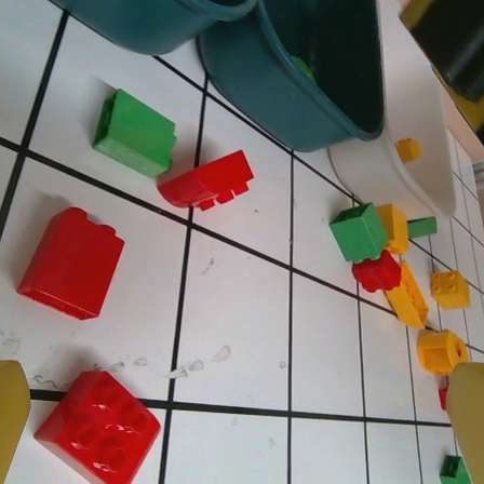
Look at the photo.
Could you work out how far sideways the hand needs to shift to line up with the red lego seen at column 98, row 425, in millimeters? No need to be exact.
Close to 54 mm left.
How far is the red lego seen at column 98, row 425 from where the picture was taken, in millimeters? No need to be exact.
Around 168 mm.
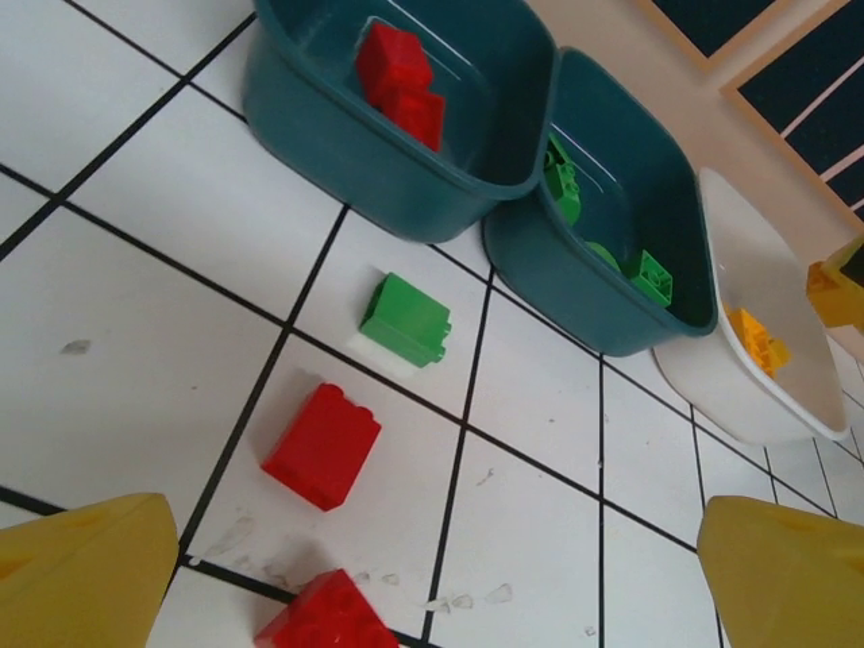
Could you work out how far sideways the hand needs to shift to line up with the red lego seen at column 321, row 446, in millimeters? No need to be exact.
Close to 43 mm left.
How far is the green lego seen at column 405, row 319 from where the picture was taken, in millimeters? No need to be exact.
Around 258 mm.
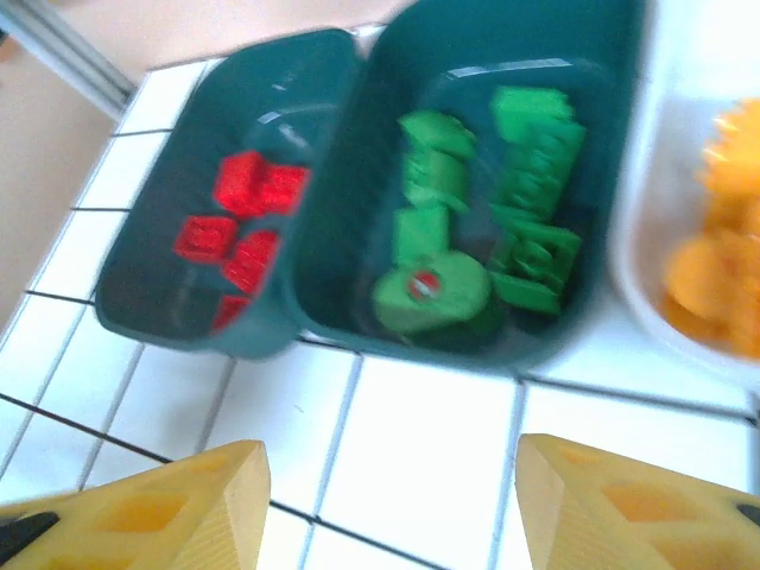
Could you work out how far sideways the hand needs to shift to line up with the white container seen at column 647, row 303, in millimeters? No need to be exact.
Close to 100 mm right.
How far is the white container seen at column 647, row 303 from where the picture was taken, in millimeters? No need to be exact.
Around 177 mm.
